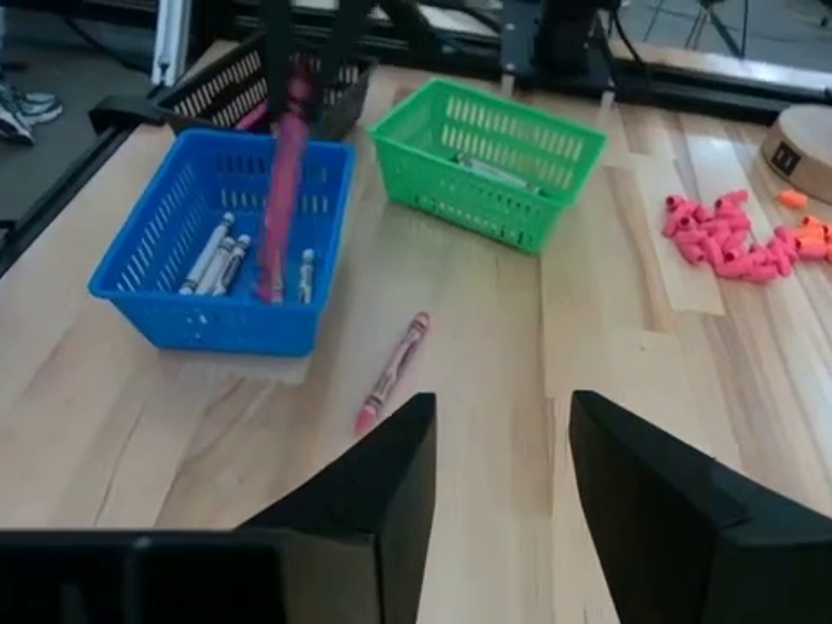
how much do we shift the wrist sideways to center the fingers on the blue basket at (167, 260)
Use millimetres. Roughly is fine. Digits only. Positive means right. -184
Would the blue basket at (167, 260) remain out ahead of the end effector after it moves 400 mm forward? (yes/no) No.
